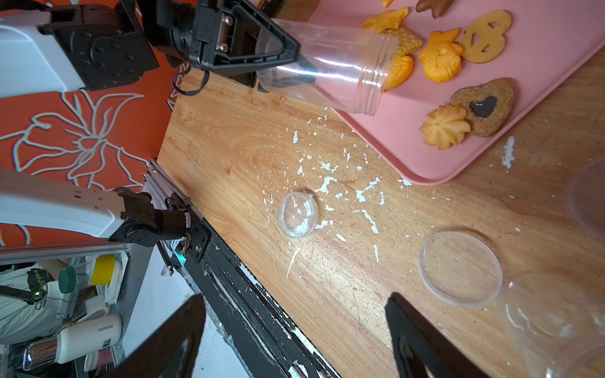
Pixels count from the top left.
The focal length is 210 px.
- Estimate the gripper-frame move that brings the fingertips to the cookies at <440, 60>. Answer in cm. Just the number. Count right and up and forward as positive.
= [15.0, 9.7, 19.2]
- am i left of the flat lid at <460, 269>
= yep
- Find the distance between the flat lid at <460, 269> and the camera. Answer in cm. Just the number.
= 20.9
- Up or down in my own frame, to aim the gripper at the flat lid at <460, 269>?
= down
